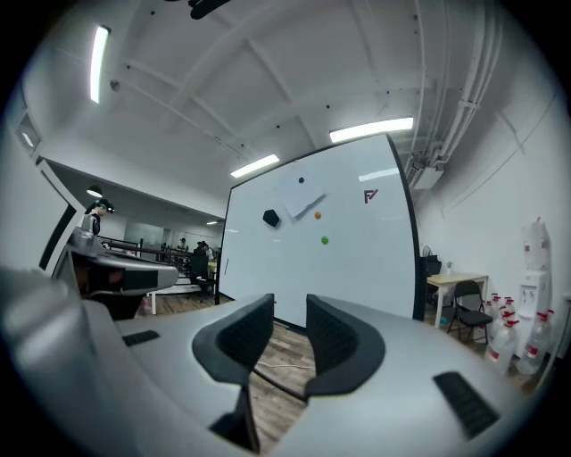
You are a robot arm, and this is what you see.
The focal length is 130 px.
- does the board at 348,268 sit closer to the lens than pixel 287,228 does
- yes
- What distance is pixel 400,304 from the camera at?
- around 0.35 metres
- Checking: how far is the board at 348,268 from pixel 287,228?
- around 0.35 metres
- Which one is closer to the lens, pixel 287,218 or pixel 249,159, in this image?
- pixel 287,218
- Give the depth of pixel 252,144 relative to the camera.
- around 3.03 metres
